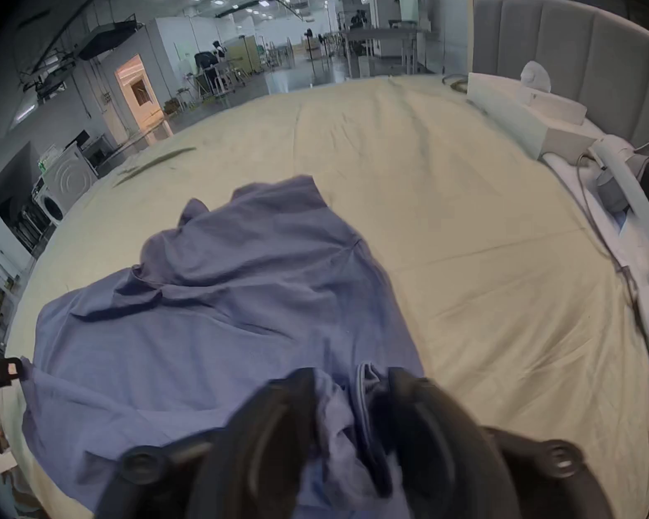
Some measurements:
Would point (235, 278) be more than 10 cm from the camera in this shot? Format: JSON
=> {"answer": true}
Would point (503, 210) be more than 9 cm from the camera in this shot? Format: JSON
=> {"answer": true}
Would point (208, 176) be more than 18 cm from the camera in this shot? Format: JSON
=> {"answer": true}
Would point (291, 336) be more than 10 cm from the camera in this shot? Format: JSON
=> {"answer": true}
